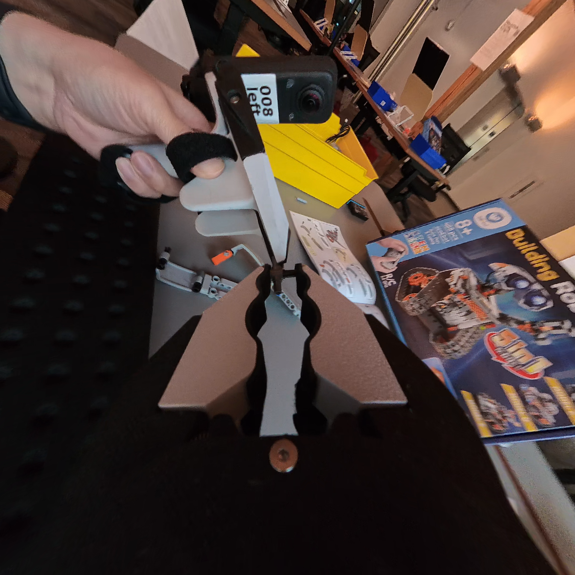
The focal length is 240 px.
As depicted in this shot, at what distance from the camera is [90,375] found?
15.0cm

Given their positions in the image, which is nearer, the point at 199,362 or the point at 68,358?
the point at 199,362

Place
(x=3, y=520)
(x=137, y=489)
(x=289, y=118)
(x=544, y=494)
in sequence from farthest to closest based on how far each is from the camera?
(x=544, y=494) → (x=289, y=118) → (x=3, y=520) → (x=137, y=489)

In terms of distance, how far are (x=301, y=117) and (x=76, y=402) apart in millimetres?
270

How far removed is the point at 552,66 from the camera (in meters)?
4.526

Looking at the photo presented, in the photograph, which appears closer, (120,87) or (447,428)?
(447,428)

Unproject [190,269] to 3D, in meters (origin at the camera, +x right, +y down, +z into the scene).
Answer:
(-0.102, -0.019, 0.254)

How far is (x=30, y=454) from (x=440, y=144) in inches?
116.00

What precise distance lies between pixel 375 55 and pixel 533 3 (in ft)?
6.534

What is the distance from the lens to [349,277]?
1.266ft

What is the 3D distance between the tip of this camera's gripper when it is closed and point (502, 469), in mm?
487

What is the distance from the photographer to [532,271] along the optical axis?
327mm

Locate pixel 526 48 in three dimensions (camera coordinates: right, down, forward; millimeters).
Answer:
(4131, -4131, 4178)

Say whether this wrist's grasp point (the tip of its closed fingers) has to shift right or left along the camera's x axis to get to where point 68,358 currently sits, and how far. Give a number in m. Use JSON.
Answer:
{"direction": "left", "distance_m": 0.133}

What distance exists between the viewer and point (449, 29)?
15.942 ft

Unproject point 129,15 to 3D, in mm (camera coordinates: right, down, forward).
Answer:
(-1303, -2246, 1994)

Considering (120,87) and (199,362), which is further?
(120,87)

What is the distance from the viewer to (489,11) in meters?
4.321

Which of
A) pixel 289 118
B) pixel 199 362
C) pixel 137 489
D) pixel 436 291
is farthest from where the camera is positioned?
pixel 436 291

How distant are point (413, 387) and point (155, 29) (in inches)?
67.26

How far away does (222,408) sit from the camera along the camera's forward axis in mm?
65

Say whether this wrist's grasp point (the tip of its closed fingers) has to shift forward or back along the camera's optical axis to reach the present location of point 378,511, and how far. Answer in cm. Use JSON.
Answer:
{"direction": "back", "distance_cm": 11.0}

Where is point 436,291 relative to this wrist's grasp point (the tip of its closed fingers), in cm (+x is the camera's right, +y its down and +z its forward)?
(22.4, 2.0, 20.6)

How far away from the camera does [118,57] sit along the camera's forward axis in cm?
15.2

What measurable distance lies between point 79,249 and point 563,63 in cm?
800.3

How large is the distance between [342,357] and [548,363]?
35.2cm

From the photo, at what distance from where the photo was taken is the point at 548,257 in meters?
0.329
